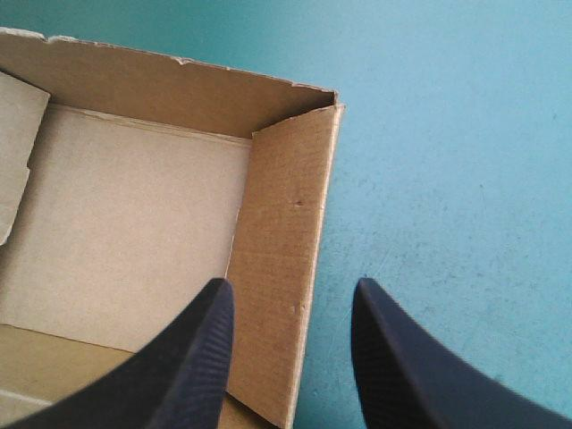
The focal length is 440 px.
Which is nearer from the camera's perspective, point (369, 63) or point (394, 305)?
point (394, 305)

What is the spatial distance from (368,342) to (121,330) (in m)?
0.247

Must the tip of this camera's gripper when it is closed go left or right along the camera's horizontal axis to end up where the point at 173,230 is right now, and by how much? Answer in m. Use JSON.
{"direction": "left", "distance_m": 0.081}

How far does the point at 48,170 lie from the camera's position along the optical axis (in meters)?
0.324

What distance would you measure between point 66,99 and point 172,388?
0.298m

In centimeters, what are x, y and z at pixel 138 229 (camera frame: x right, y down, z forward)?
(-10.5, 2.5, 31.7)

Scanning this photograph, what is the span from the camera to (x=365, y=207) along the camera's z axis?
0.349 m

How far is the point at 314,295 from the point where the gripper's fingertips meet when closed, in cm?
22.0

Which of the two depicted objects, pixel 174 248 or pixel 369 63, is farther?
pixel 369 63

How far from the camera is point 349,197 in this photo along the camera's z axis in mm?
351

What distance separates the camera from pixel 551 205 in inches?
13.66

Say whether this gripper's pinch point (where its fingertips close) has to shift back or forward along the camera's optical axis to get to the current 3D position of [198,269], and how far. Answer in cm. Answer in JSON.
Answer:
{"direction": "forward", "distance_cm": 19.0}

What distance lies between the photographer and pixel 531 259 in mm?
339

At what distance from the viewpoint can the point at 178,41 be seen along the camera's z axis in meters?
0.382

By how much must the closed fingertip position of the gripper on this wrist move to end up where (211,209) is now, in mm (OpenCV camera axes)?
(-55, -21, 199)

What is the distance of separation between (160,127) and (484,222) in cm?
25.9

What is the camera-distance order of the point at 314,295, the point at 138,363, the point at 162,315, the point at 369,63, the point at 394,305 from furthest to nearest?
the point at 369,63 → the point at 314,295 → the point at 162,315 → the point at 394,305 → the point at 138,363

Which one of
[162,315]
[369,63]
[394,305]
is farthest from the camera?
[369,63]

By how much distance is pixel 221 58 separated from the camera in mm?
377

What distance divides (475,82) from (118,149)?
0.290 metres

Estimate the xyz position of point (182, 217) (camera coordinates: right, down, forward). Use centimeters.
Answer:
(-7.4, 1.7, 32.0)

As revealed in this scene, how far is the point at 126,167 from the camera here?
12.85 inches

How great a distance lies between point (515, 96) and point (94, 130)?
334 mm

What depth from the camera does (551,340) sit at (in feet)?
1.072

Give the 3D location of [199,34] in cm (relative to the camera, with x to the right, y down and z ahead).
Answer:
(-7.3, -13.7, 38.2)

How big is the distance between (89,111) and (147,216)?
3.59 inches

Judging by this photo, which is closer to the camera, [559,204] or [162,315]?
[162,315]
